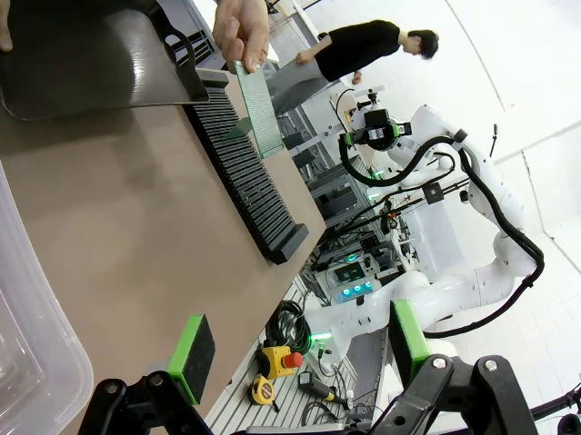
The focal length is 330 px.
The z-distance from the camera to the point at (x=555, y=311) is 2.59 metres.
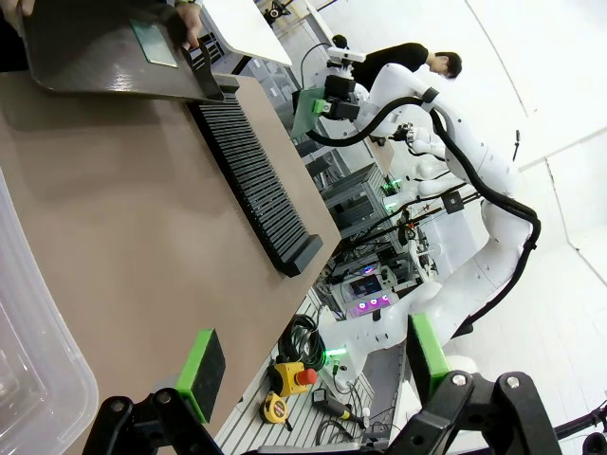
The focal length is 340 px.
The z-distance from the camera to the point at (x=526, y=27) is 2.89 metres.
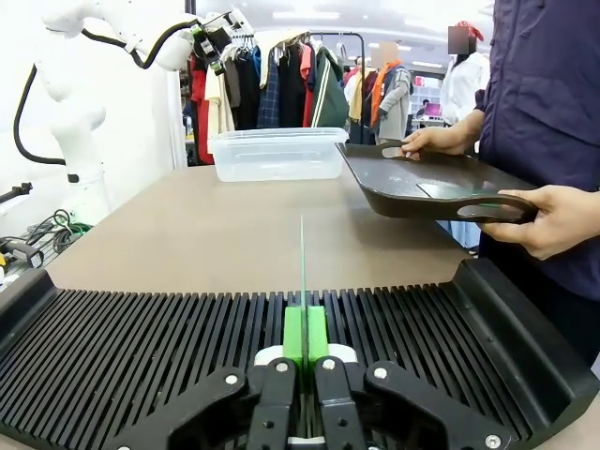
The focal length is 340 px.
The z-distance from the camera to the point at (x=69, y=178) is 0.80 metres.
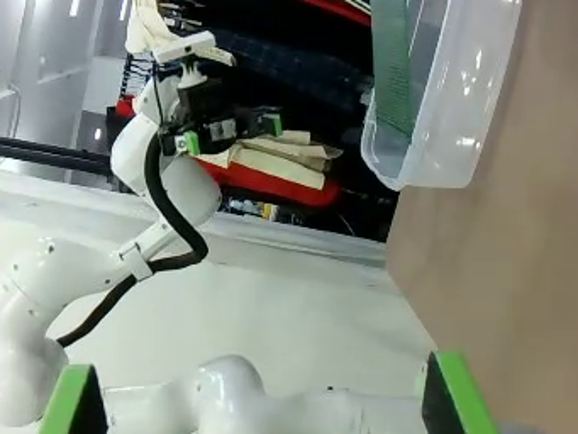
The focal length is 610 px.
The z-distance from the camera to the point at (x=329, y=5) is 1.77 metres.
